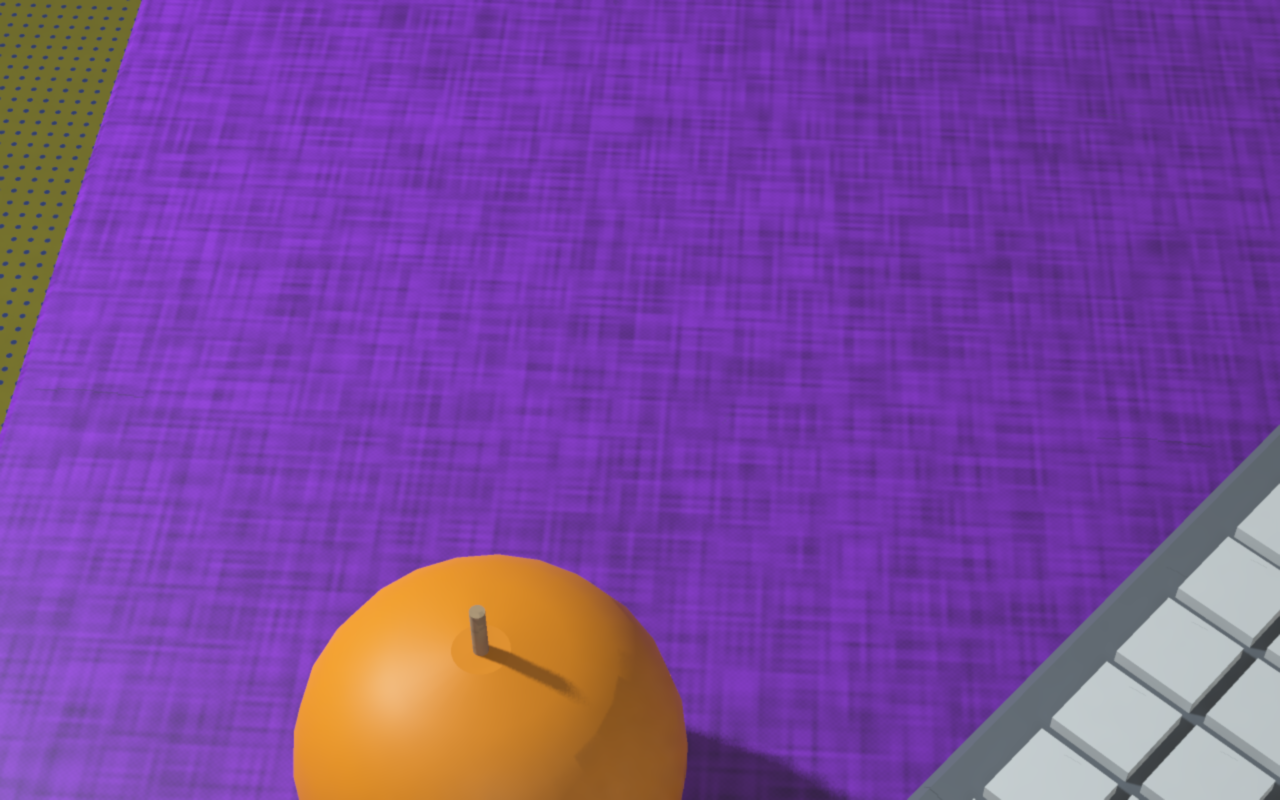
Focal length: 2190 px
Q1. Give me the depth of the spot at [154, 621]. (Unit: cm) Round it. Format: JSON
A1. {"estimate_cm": 41}

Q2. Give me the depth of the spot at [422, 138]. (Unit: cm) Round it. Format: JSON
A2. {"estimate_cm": 50}

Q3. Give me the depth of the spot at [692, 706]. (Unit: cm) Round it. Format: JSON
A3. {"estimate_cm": 40}

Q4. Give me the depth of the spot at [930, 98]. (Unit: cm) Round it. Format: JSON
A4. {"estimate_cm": 51}

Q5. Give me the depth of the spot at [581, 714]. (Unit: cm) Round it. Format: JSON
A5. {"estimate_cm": 34}

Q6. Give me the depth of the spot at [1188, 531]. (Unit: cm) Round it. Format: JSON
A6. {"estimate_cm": 41}

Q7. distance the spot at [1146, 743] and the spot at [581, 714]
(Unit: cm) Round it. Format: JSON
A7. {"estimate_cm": 10}

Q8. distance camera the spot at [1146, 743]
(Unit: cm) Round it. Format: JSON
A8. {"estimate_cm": 38}

